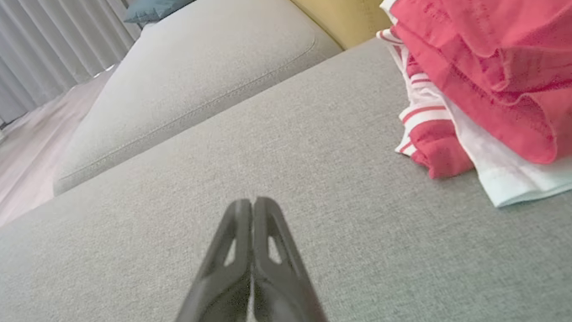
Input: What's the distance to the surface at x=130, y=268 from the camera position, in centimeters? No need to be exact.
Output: 28 centimeters.
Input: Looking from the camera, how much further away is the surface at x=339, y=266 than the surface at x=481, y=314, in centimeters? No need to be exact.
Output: About 4 centimeters further away.
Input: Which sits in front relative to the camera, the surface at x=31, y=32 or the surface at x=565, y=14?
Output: The nearer one is the surface at x=565, y=14.
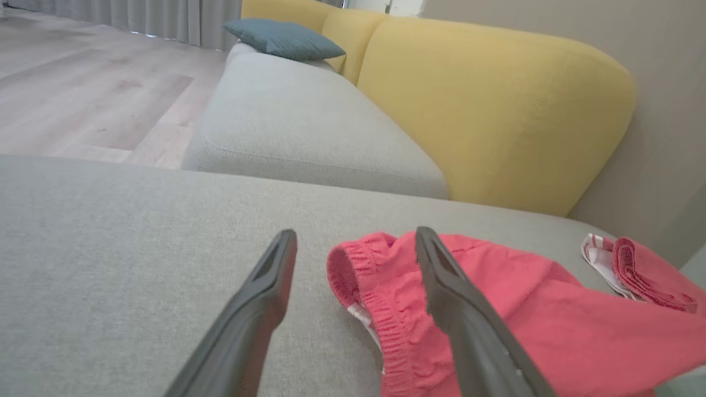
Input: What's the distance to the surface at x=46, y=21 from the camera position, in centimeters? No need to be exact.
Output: 244 centimeters.
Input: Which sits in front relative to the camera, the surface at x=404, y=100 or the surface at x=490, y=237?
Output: The nearer one is the surface at x=490, y=237.
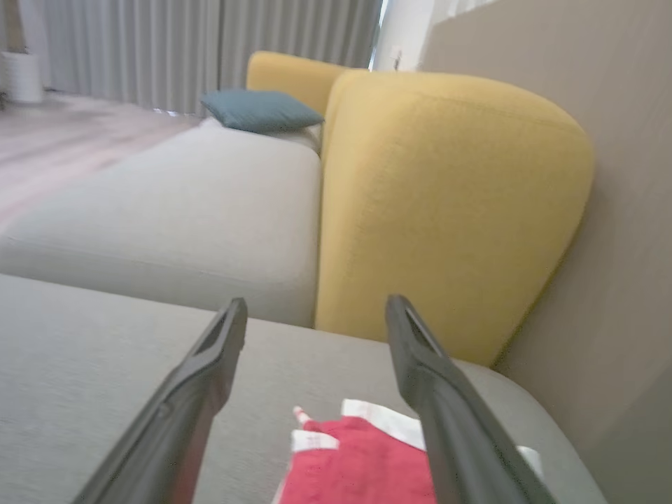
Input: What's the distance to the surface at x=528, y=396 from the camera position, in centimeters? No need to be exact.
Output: 45 centimeters.
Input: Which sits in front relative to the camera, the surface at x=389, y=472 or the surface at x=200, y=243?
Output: The nearer one is the surface at x=389, y=472.
